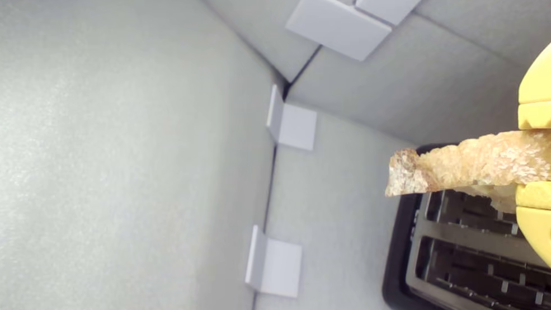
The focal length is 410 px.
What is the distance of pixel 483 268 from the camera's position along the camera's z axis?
1.850 ft

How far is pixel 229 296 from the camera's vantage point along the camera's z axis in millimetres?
507

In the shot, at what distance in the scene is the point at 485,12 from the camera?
20.06 inches

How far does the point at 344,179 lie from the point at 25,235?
0.515 m

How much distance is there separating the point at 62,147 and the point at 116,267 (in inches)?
4.49

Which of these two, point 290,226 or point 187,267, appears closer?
point 187,267

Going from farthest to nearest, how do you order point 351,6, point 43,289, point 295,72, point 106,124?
point 295,72, point 351,6, point 106,124, point 43,289

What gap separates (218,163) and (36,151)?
0.707 feet

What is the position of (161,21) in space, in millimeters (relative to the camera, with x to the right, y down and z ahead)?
(-136, -159, 502)

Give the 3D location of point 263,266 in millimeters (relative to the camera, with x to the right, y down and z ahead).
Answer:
(-19, 166, 610)

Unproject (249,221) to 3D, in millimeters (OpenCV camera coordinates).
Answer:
(-37, 94, 579)

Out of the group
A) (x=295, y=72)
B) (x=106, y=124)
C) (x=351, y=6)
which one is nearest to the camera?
(x=106, y=124)

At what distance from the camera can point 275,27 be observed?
616mm

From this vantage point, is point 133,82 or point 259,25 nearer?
point 133,82

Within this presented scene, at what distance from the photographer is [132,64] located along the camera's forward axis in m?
0.451

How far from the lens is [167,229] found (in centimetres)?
42.7

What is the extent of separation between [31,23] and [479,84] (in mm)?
590

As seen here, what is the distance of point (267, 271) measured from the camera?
2.024 ft

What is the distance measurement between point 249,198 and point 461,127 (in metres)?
0.427

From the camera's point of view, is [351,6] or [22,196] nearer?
[22,196]

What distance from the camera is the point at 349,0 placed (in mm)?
540

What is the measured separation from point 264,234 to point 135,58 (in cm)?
32.6

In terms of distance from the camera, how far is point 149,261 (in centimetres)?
39.9
